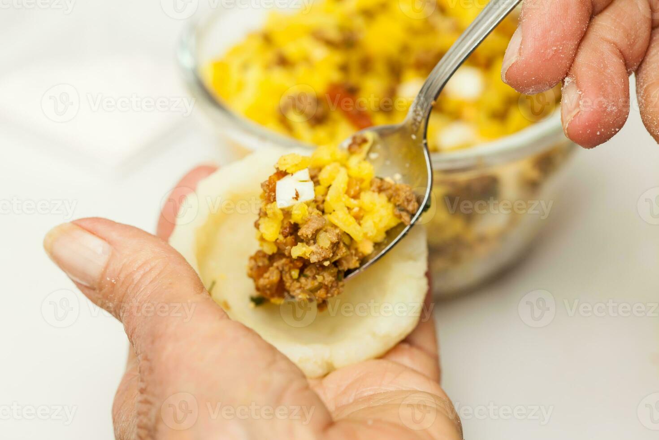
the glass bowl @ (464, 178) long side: 15.1 cm
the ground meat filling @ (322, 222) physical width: 3.7 cm
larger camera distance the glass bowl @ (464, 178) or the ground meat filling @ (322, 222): the glass bowl
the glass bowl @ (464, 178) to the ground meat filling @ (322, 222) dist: 8.3 cm
